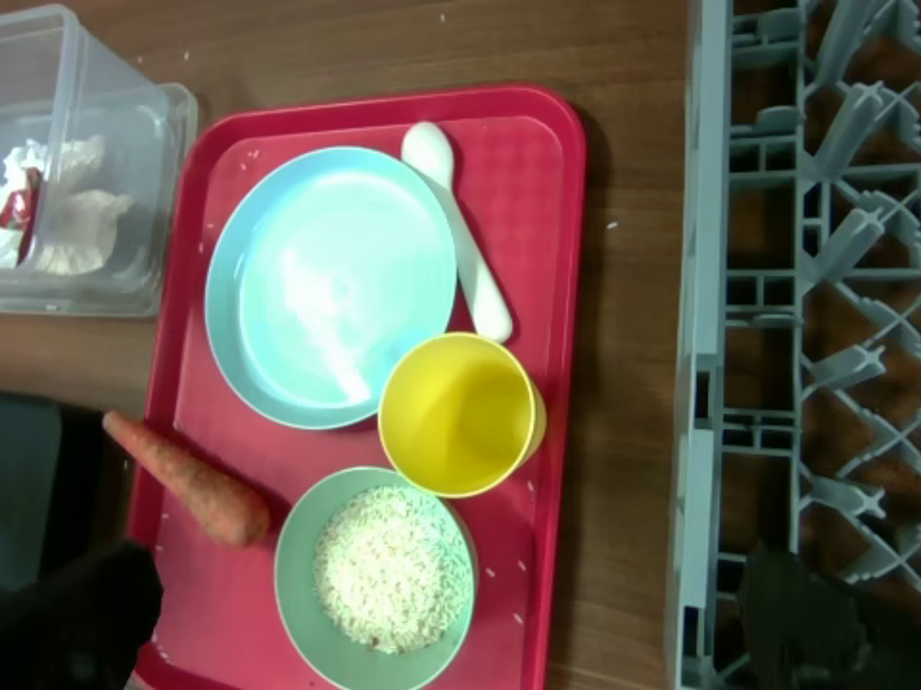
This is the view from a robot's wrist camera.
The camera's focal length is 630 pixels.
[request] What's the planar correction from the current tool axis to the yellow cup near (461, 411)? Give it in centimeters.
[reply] right: 0.9 centimeters / down: 11.4 centimeters
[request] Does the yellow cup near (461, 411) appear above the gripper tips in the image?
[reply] yes
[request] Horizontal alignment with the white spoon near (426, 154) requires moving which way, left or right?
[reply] left
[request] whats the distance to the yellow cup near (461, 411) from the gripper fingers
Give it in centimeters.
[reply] approximately 26.5 centimeters
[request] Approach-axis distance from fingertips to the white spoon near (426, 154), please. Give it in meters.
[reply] approximately 0.338 meters
